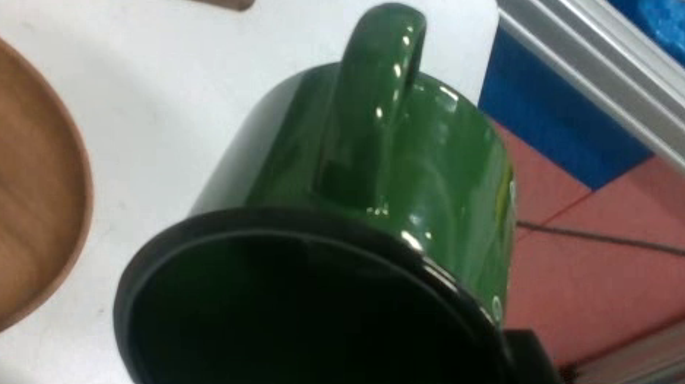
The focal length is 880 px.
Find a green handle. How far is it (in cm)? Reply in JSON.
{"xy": [377, 72], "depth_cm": 15.3}
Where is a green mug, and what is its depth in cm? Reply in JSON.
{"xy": [329, 283], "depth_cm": 20.8}
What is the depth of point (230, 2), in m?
0.217
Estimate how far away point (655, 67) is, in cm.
89.2
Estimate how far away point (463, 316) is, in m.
0.152
